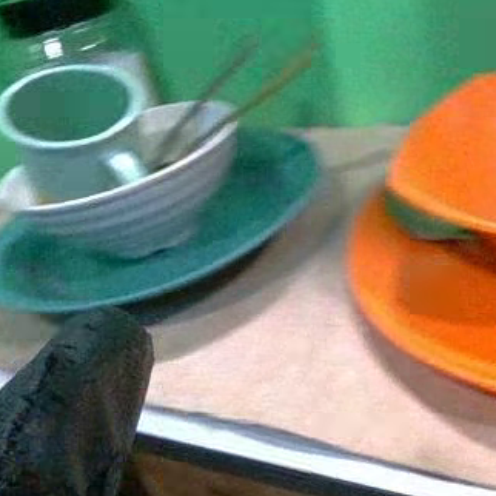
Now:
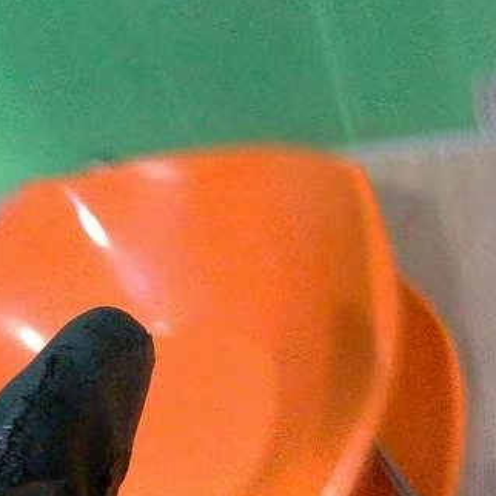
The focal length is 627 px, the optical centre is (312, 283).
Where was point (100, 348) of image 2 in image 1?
on the gripper
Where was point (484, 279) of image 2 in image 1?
out of view
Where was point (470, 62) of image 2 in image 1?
out of view
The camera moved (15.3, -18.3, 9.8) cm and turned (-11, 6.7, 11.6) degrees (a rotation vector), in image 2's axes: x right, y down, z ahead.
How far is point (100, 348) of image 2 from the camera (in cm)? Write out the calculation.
In image 1: it moves with the camera, so can't triangulate
Estimated depth ≈ 7.9 cm
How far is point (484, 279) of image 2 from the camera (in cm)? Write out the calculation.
In image 1: out of view, so can't triangulate
Estimated depth ≈ 23.1 cm
